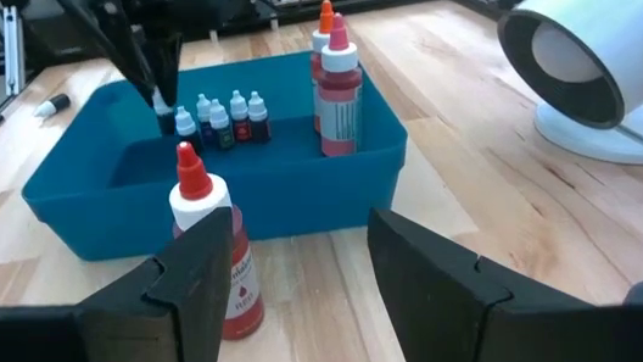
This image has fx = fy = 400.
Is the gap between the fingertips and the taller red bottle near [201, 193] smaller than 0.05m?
No.
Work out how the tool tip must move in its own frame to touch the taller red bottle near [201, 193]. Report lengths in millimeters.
left: 38, down: 23, forward: 63
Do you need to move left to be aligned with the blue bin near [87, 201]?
Yes.
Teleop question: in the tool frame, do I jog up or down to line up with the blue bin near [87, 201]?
down
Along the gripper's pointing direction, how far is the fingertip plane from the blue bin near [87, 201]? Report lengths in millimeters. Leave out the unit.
119
